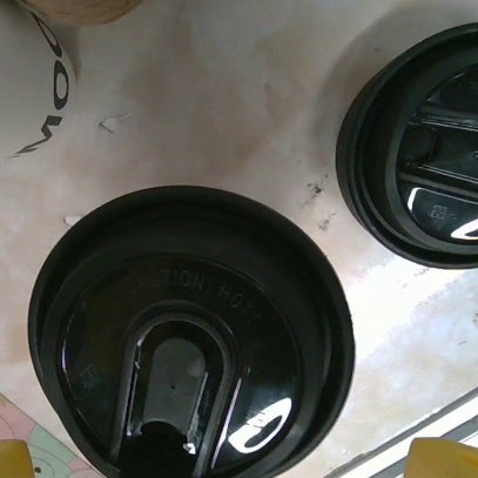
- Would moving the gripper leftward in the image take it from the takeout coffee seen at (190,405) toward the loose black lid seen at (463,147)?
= no
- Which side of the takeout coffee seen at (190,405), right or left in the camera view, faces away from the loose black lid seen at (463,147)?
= left
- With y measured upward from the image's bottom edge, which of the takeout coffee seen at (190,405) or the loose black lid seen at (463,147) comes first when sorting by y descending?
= the loose black lid
